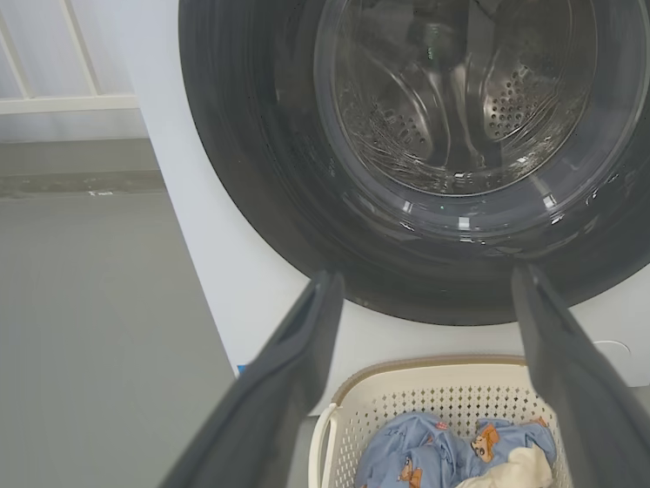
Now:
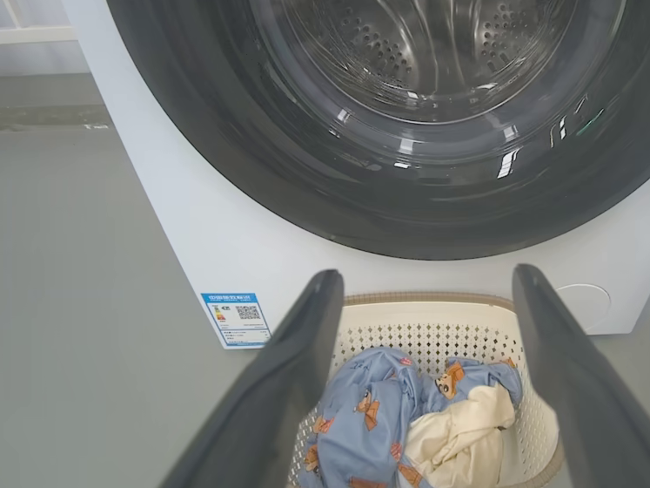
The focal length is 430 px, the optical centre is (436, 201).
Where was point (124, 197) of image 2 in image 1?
[133, 265]
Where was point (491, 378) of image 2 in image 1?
[528, 439]
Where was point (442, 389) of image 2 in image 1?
[478, 452]
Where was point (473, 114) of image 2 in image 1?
[499, 186]
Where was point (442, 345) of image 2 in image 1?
[473, 407]
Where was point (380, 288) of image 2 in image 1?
[411, 354]
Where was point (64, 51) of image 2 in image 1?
[68, 120]
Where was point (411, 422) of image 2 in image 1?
out of view
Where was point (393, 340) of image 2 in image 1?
[426, 404]
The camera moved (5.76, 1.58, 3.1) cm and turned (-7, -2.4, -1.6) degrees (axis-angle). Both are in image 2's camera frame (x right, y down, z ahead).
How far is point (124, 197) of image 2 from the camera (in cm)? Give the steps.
Match in image 1: (133, 265)
Lens distortion: small
Without the rotation = (133, 265) rotated by (7, 2.4, 1.6) degrees = (161, 203)
Parallax in x = 161 - 124 = 37 px
Pixels from centre = 161 - 436 = -275 px
Depth = (focal length * move right - pixels from centre * move ahead) / parallax = (430 * 5.76 - (-275) * 3.1) / 37 = (2476.8 - (-852.5)) / 37 = 3329.3 / 37 = 90.0 cm
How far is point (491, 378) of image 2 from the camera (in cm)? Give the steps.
Match in image 1: (528, 439)
Lens distortion: small
Without the rotation = (528, 439) rotated by (7, 2.4, 1.6) degrees = (535, 379)
Parallax in x = 535 - 491 = 44 px
Pixels from centre = 535 - 436 = 99 px
Depth = (focal length * move right - pixels from centre * move ahead) / parallax = (430 * 5.76 - 99 * 3.1) / 44 = (2476.8 - 306.9) / 44 = 2169.9 / 44 = 49.3 cm
